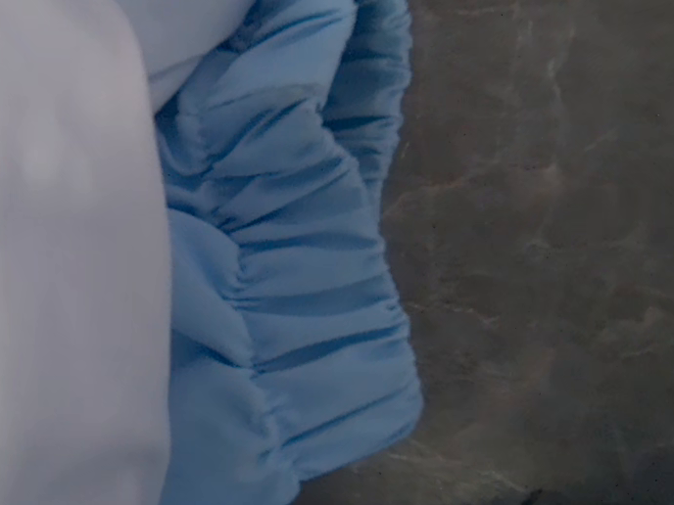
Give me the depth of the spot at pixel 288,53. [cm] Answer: ~13.4 cm
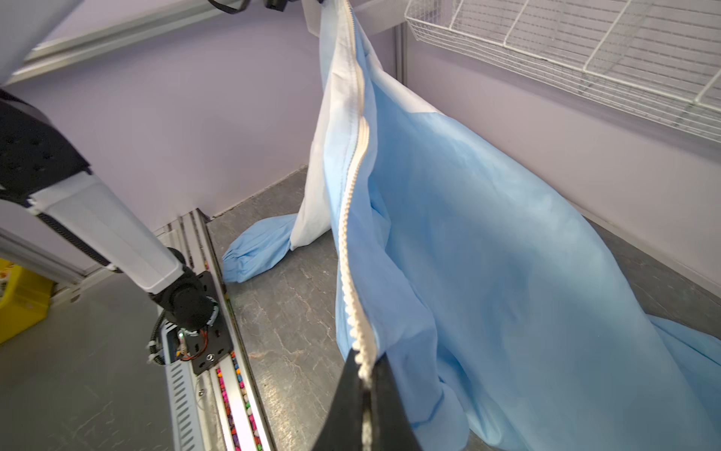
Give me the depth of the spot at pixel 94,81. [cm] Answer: ~46.3 cm
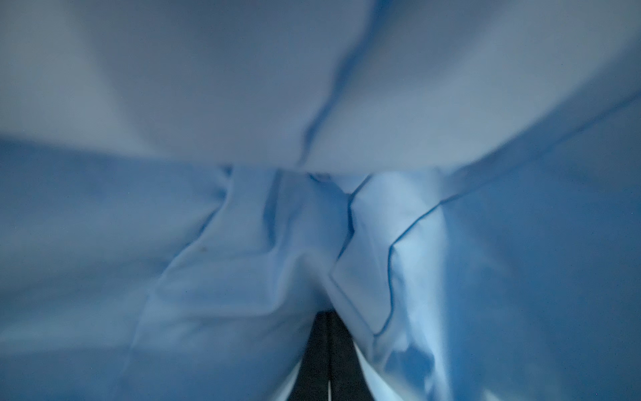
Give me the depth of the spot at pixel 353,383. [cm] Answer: ~6.4 cm
